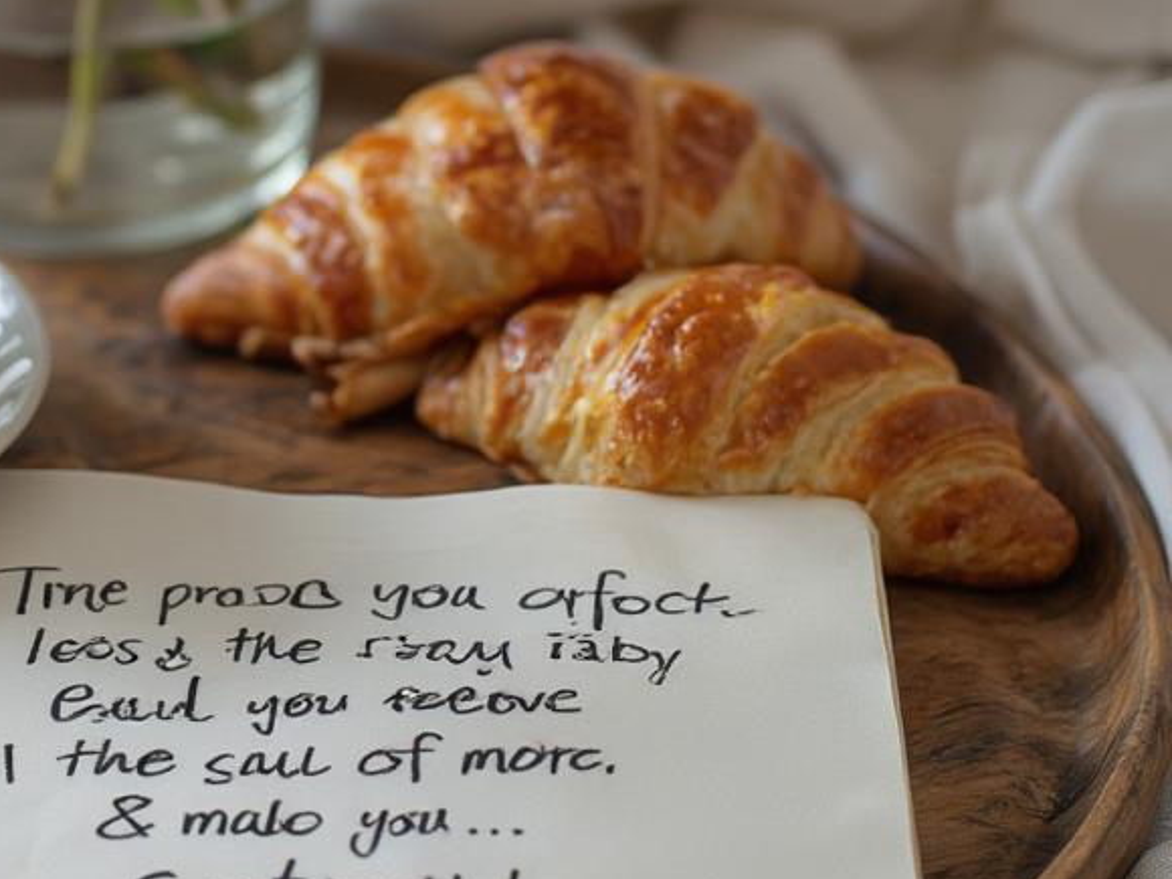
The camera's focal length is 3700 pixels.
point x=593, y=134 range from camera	77.2 cm
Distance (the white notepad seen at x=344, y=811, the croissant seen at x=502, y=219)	16.3 cm
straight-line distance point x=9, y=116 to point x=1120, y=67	28.7 cm
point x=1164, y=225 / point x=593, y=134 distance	15.4 cm
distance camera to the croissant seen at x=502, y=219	76.7 cm
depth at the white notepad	65.3 cm
